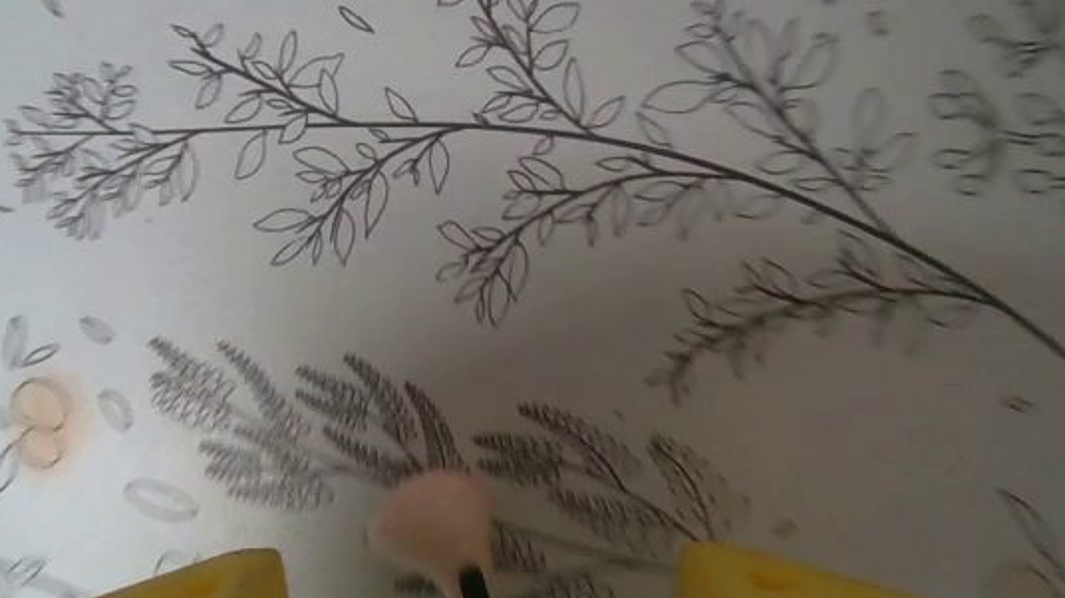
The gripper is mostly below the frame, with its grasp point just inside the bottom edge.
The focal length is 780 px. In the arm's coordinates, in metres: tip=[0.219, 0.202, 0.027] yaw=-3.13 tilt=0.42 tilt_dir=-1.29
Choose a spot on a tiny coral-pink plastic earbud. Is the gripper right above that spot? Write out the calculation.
Tiny coral-pink plastic earbud: at (434, 523)
Spot straight below the gripper: (494, 536)
Gap right in the image: about -0.008 m
Gap up in the image: about 0.002 m
Image right, in the arm's axes = (cos(yaw), sin(yaw)) = (cos(-3.13), sin(-3.13)) = (-1.000, -0.012)
Image up, in the arm's axes = (-sin(yaw), cos(yaw)) = (0.012, -1.000)
Move = gap right * image right + gap up * image up = -0.008 * (-1.000, -0.012) + 0.002 * (0.012, -1.000) = (0.008, -0.002) m
Goal = tip + move = (0.219, 0.202) + (0.008, -0.002) = (0.227, 0.200) m
Distance to move = sqrt(0.008^2 + (-0.002)^2) = 0.008 m
Lined up (within 0.02 m)? 0.008 < 0.02, so yes
